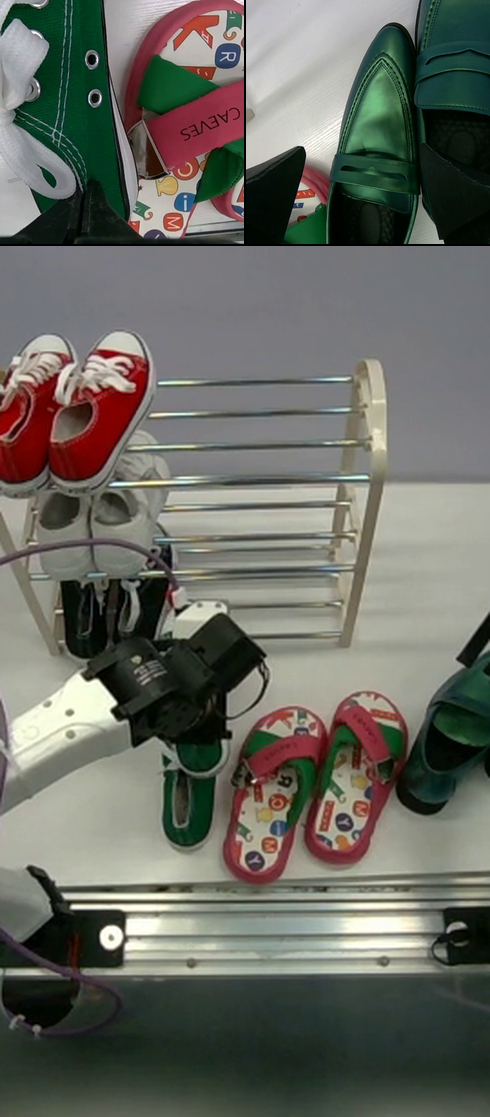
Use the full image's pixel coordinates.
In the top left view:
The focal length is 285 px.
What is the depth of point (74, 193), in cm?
11.8
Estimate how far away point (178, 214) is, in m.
0.293
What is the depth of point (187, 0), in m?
0.262
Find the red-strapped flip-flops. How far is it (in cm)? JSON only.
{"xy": [203, 120], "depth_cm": 21.9}
